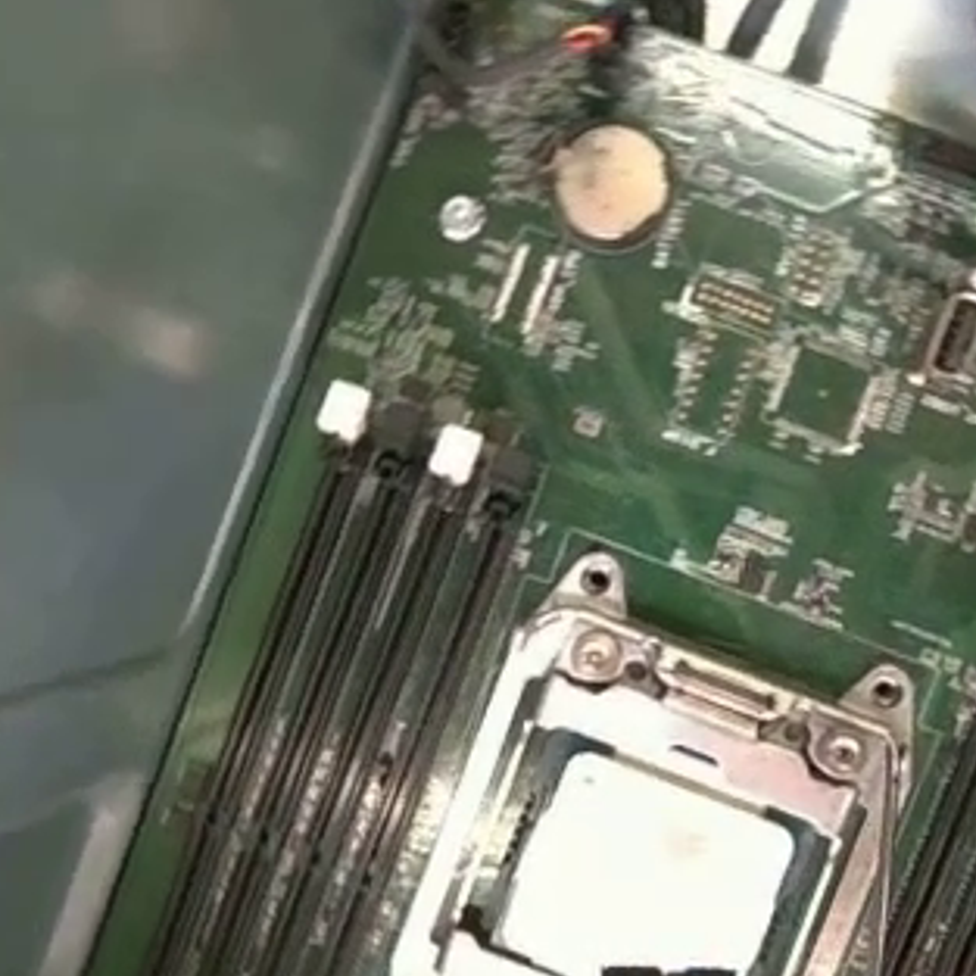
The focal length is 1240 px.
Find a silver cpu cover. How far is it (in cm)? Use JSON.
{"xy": [671, 812], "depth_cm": 21.6}
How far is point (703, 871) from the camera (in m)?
0.22
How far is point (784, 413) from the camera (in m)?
0.22
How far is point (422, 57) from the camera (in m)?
0.22
